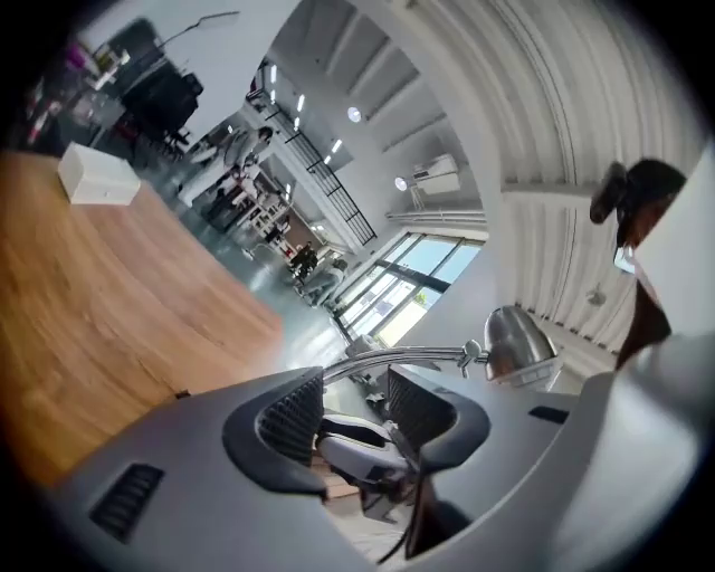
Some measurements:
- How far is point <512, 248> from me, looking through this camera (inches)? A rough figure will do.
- 60 in
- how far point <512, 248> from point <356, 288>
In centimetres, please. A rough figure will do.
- 484 cm
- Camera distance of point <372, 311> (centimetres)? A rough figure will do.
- 477 cm
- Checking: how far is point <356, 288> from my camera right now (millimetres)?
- 5985 mm
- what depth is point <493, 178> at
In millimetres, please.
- 1088 mm
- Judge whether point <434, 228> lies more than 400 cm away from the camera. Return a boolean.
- True
